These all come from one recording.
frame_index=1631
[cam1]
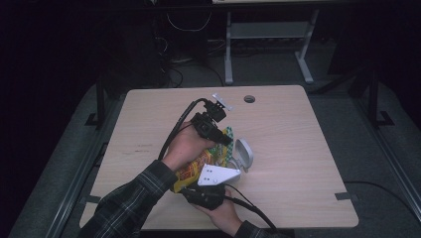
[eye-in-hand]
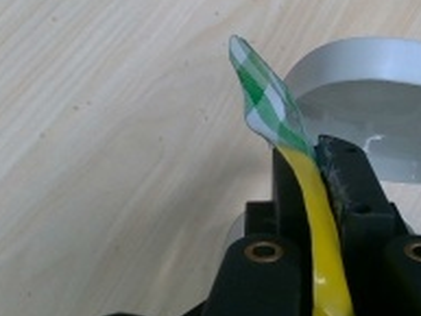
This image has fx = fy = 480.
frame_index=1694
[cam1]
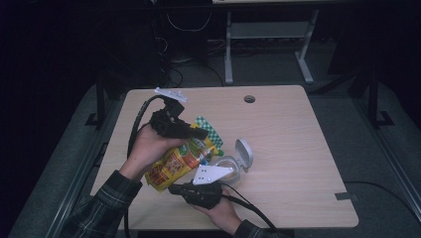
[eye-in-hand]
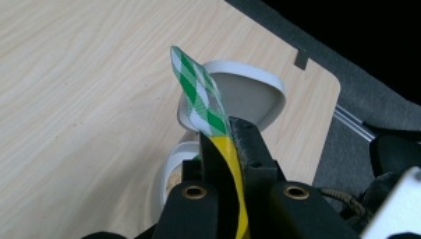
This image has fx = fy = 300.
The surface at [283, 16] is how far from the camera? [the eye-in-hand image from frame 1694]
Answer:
~1.361 metres
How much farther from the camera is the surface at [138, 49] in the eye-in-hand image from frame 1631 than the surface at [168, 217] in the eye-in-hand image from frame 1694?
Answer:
0.225 metres
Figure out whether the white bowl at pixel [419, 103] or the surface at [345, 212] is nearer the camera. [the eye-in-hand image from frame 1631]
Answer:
the surface at [345, 212]
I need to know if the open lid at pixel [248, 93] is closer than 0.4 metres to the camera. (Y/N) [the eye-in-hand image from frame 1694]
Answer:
Y
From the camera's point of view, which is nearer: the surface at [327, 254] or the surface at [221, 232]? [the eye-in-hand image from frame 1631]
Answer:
the surface at [327, 254]
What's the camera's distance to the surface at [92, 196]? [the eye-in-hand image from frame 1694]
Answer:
~0.300 metres
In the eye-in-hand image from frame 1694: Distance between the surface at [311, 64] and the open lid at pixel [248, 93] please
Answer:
~0.346 metres
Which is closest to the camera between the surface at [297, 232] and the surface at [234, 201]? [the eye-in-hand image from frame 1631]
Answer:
the surface at [297, 232]
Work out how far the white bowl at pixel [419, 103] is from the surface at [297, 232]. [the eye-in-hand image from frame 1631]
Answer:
~0.071 metres
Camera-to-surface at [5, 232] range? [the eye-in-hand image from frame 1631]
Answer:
~0.261 metres
